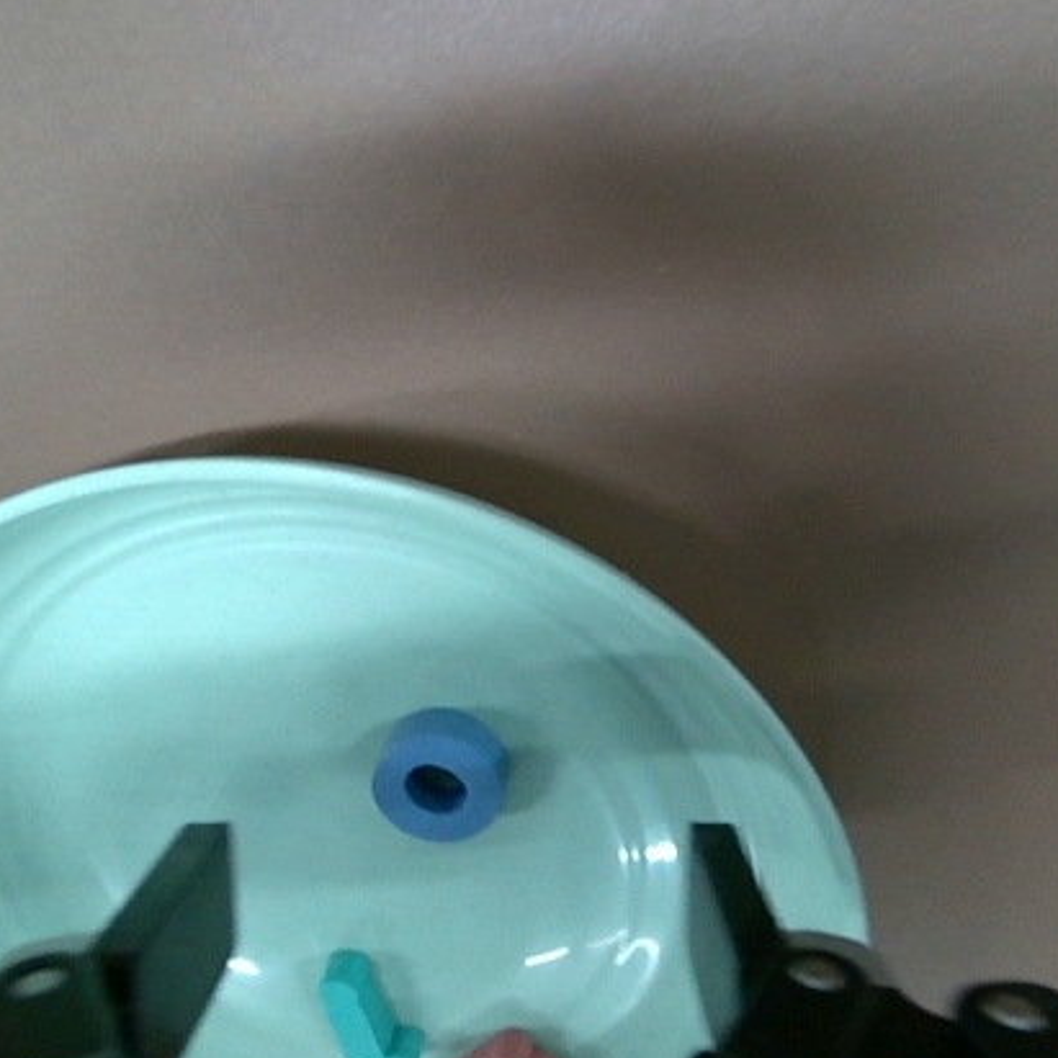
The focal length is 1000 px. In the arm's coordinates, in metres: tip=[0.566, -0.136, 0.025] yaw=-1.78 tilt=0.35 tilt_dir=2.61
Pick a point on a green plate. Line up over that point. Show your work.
Green plate: pixel (27, 657)
Where the gripper would land: (477, 784)
Offset right in the picture ≈ -0.085 m
Offset up in the picture ≈ 0.020 m
Picture right, in the arm's axes = (cos(yaw), sin(yaw)) = (cos(-1.78), sin(-1.78)) = (-0.208, -0.978)
Picture up, in the arm's axes = (-sin(yaw), cos(yaw)) = (0.978, -0.208)
Move = offset right × picture right + offset up × picture up = -0.085 × (-0.208, -0.978) + 0.020 × (0.978, -0.208) = (0.037, 0.079) m
Goal = tip + move = (0.566, -0.136) + (0.037, 0.079) = (0.603, -0.057) m
Distance to move = √(0.037² + 0.079²) = 0.087 m
Lined up before moving (within 0.02 m)? 0.087 ≥ 0.02, so no
